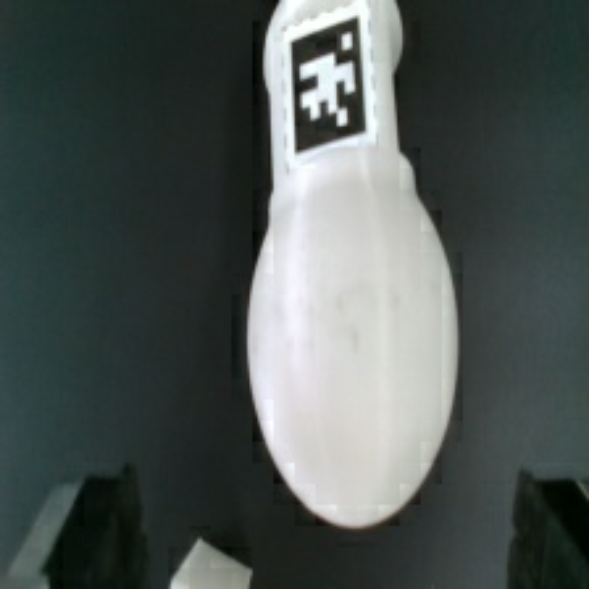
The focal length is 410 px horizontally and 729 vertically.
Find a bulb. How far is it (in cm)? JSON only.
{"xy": [353, 329], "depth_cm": 9.8}
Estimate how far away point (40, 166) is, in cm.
16.2
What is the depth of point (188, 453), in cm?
15.4
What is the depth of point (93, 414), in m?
0.15
